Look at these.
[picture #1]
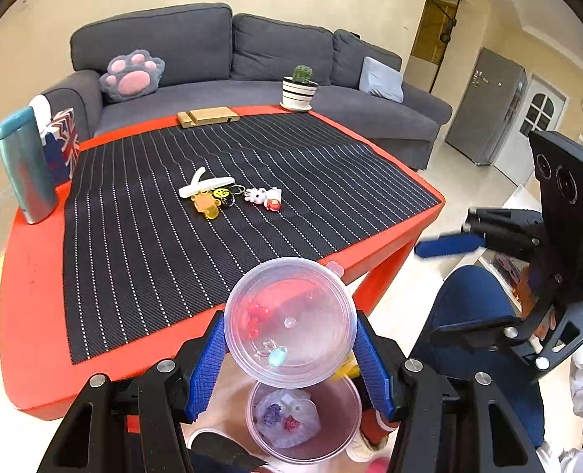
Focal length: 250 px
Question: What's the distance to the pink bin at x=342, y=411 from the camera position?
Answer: around 41.6 cm

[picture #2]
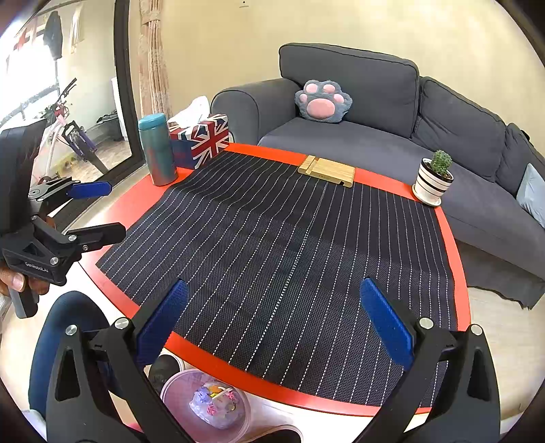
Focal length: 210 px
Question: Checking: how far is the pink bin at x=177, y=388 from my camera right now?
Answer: around 36.1 cm

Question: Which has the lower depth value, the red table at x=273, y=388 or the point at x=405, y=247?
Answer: the red table at x=273, y=388

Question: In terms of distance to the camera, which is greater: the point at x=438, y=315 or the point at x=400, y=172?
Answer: the point at x=400, y=172

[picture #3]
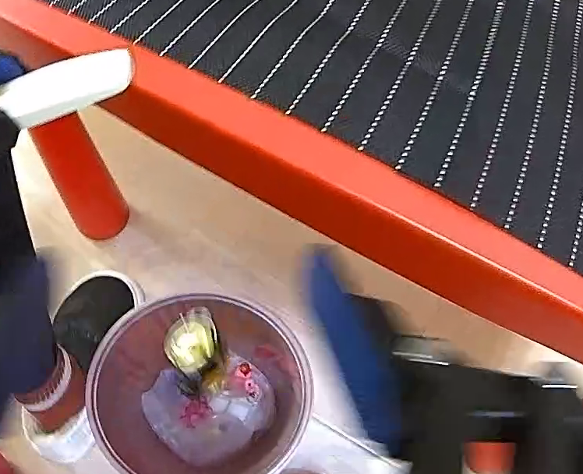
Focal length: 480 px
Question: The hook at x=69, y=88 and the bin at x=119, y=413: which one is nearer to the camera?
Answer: the hook

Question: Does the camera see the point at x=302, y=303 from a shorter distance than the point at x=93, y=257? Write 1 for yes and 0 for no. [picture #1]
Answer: 1

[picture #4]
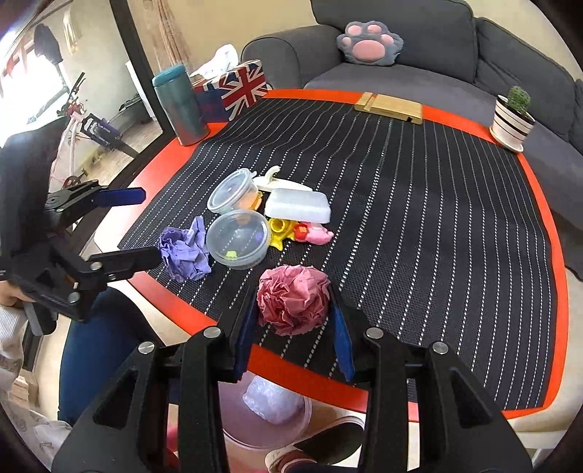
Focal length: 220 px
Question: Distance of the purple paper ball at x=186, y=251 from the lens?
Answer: around 17.9 cm

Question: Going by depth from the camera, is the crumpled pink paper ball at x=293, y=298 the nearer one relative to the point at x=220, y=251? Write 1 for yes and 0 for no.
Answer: 1

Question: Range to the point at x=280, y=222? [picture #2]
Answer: around 34.3 cm

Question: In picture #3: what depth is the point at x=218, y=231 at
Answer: around 71.8 cm

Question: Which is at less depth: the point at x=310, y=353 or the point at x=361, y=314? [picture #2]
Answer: the point at x=310, y=353

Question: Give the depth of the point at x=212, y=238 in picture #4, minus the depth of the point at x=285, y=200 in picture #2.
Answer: -19.8 cm

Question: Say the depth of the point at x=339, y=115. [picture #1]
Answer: around 97.7 cm

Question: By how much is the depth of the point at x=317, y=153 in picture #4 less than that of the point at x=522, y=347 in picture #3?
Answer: 38.3 cm

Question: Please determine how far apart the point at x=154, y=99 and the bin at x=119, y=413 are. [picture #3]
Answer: around 38.2 cm

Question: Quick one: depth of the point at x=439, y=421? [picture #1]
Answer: around 4.4 cm

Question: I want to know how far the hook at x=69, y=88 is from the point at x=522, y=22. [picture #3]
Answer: around 28.7 cm

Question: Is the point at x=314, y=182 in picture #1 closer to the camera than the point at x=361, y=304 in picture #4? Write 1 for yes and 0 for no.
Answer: 0

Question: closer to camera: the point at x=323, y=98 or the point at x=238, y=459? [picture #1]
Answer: the point at x=238, y=459

